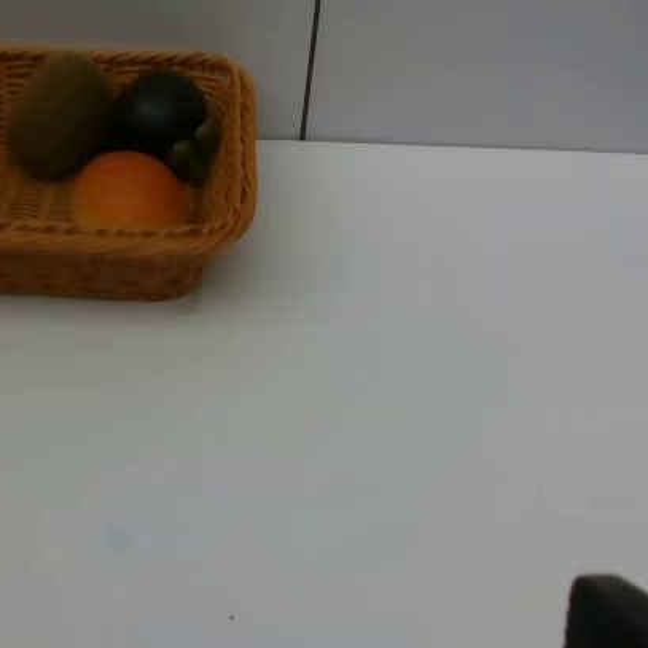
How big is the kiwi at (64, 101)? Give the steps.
True size ~ 9.0 cm
Edge pixels: (34, 177), (83, 55)
Size in pixels = sqrt((83 - 34)**2 + (177 - 55)**2) = 131 px
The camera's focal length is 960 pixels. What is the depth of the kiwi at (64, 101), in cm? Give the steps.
Distance = focal length * true size / size in pixels = 960 * 9.0 / 131 = 66.0 cm
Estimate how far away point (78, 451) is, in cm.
52.4
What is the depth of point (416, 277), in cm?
62.8
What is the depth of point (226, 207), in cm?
58.2
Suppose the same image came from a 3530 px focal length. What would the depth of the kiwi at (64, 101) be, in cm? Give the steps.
Distance = focal length * true size / size in pixels = 3530 * 9.0 / 131 = 242.5 cm
